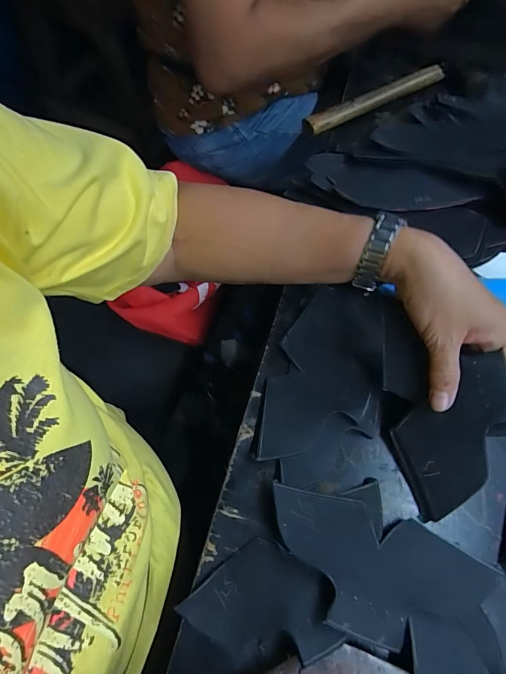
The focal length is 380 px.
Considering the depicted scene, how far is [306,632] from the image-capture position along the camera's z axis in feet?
0.819

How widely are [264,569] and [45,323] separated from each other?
23.3cm

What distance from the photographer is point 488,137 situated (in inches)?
18.47

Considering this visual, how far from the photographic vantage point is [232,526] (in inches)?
11.66

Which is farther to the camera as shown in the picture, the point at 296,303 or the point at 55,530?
the point at 296,303

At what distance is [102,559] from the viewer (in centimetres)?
23.7

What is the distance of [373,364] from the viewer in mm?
352

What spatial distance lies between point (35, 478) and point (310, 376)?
0.237m

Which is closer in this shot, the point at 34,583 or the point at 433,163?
the point at 34,583

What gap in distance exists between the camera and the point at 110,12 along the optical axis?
49.24 inches

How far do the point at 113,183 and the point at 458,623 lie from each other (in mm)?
386

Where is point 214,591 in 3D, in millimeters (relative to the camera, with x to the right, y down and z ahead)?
(-29, 191, 269)

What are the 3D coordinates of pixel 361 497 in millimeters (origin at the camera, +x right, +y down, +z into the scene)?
(88, 133, 302)

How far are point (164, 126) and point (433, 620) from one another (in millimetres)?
791

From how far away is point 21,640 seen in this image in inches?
6.60

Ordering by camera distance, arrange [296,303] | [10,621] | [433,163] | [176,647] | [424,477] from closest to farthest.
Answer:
1. [10,621]
2. [176,647]
3. [424,477]
4. [296,303]
5. [433,163]

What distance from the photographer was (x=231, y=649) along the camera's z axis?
25.1 centimetres

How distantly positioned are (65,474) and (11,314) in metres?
0.088

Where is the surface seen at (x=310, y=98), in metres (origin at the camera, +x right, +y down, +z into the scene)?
(0.093, -0.385, 0.665)

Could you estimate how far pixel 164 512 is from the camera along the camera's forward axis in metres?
0.330

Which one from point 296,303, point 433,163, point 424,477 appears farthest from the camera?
point 433,163

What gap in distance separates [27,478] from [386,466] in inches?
10.66

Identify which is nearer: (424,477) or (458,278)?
(458,278)
